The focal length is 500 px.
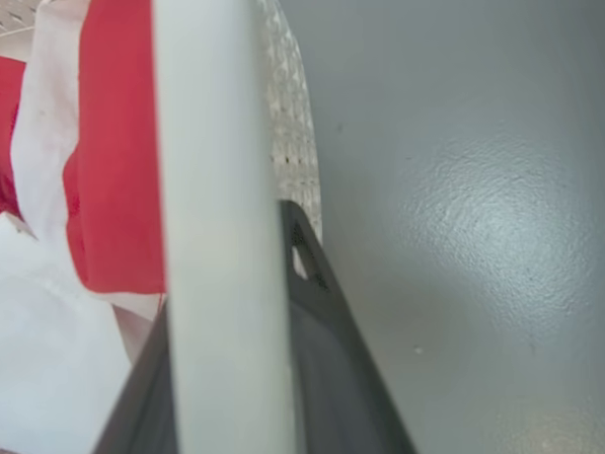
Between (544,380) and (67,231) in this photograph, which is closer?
(67,231)

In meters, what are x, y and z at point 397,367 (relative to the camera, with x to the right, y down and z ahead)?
(0.034, 0.051, 0.194)

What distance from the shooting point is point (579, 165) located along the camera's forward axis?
17.4 centimetres

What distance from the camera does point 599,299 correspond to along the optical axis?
0.177 meters

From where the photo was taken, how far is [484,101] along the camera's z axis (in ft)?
0.581

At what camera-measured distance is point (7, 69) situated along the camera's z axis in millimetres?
168

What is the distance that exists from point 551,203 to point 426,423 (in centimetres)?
8.9

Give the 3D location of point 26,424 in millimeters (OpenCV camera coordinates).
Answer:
(-96, 70, 169)

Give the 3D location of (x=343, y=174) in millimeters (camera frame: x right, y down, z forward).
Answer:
(15, -20, 189)

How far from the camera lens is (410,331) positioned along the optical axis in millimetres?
191

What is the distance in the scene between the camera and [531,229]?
179 millimetres

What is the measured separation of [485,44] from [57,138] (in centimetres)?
14.9

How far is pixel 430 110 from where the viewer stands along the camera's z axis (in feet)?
0.593

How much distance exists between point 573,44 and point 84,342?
190 millimetres

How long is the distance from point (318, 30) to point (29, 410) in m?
0.173

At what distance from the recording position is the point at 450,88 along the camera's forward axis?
17.9 cm

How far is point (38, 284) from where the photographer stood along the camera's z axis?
0.508ft

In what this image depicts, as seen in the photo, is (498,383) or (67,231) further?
(498,383)

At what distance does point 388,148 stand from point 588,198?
0.065 meters

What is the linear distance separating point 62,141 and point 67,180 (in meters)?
0.015
